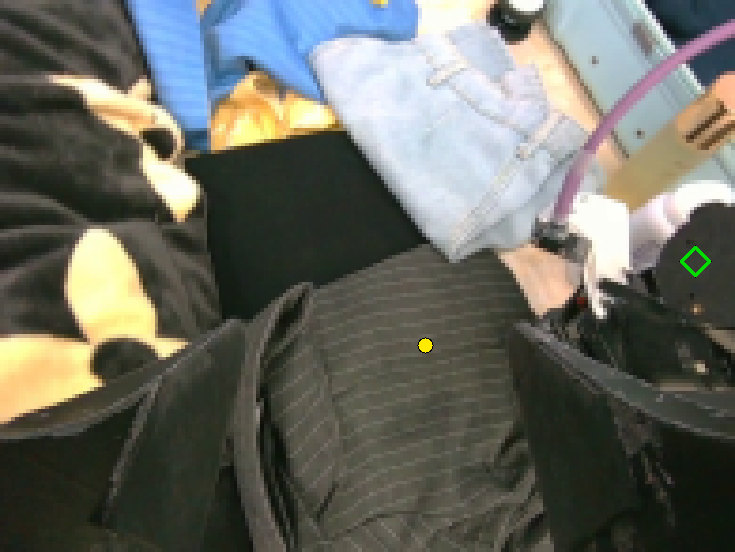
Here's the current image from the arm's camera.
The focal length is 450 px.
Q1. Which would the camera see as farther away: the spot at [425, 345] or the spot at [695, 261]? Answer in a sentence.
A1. As for the spot at [425, 345] and the spot at [695, 261], the farther away is the spot at [425, 345].

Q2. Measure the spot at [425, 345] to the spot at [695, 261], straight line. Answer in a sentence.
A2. The direct distance between the spot at [425, 345] and the spot at [695, 261] works out to 19.3 cm.

